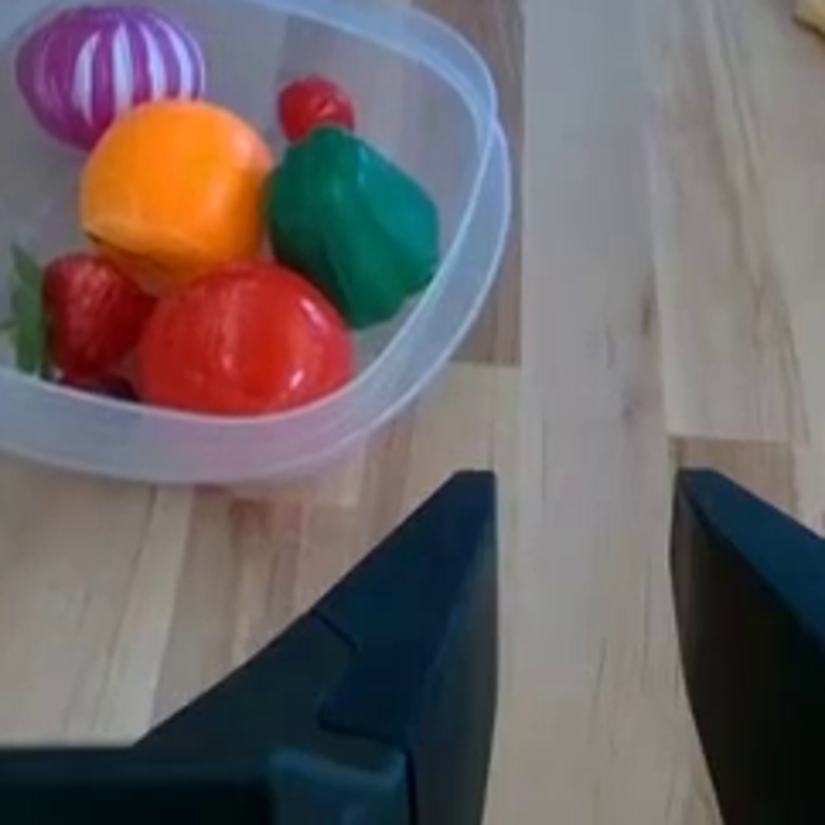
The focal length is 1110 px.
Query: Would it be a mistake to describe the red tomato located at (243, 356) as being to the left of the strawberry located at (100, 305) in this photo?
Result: Yes.
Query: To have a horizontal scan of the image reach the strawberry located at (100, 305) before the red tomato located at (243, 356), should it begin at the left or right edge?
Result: Left.
